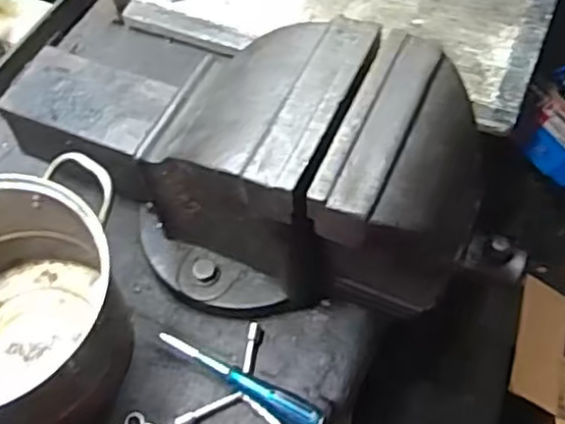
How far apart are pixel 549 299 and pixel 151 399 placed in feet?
2.817

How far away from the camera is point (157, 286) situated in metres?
0.798

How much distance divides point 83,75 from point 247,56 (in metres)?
0.223

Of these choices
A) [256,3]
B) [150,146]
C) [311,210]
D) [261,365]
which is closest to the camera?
[311,210]

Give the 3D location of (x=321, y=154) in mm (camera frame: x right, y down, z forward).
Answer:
(31, -46, 540)

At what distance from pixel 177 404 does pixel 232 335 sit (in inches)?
3.62

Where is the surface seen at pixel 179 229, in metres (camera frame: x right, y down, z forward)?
(-0.115, 0.018, 0.765)

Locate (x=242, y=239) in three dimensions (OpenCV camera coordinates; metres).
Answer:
(-0.041, 0.027, 0.704)

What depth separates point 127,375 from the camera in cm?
74.0

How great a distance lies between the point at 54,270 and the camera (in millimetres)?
809

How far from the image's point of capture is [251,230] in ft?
2.174

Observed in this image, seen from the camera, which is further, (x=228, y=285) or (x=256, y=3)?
(x=256, y=3)

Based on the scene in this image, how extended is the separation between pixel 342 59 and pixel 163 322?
1.194ft

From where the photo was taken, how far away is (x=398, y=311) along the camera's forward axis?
0.698 m

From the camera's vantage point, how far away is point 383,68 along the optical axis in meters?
0.584

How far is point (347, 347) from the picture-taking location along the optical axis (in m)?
0.744

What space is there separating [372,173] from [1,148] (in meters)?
0.591

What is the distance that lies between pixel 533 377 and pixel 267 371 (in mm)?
734

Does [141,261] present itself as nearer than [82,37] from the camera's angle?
Yes

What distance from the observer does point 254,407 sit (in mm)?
710

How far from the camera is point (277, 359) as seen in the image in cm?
73.7

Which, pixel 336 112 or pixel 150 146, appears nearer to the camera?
pixel 336 112

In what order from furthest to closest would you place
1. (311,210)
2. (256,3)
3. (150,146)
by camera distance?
1. (256,3)
2. (150,146)
3. (311,210)
